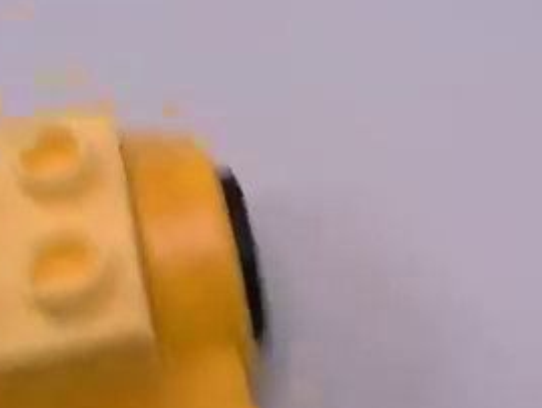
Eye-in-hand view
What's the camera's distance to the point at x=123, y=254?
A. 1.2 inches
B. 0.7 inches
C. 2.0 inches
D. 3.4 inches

D

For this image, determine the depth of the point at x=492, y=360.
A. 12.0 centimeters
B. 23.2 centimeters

A

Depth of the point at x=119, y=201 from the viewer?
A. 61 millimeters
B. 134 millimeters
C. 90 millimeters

C

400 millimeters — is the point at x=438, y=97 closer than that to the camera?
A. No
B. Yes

B

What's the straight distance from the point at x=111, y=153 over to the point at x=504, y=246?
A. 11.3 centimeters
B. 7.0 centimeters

B

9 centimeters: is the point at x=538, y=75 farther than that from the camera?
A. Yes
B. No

A

